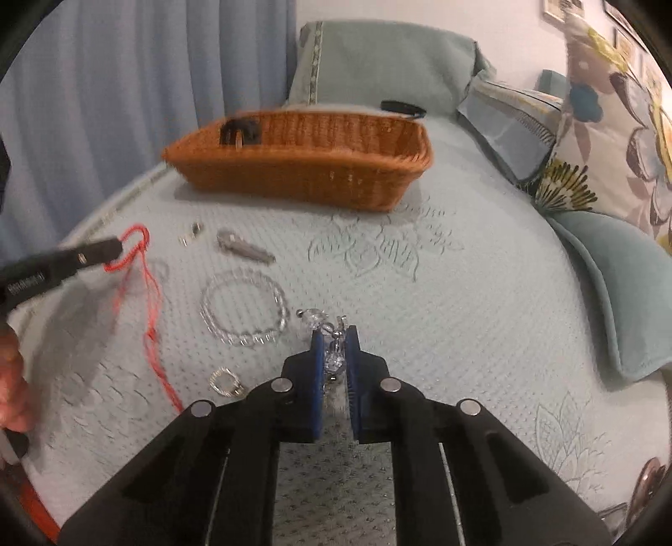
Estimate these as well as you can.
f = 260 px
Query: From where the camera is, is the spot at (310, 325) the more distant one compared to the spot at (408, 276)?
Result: no
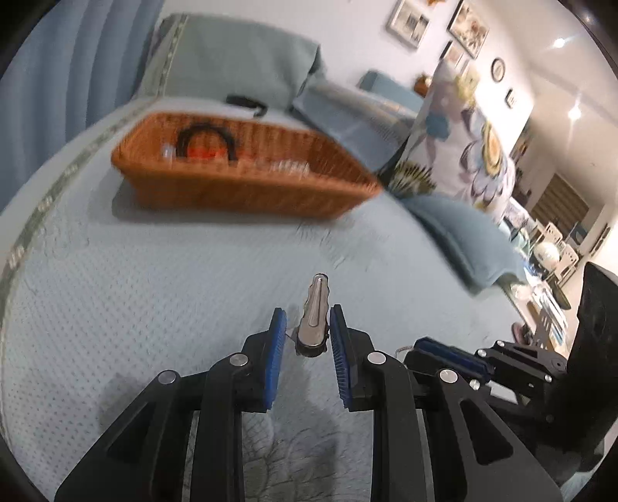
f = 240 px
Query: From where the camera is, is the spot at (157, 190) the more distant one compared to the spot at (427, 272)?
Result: no
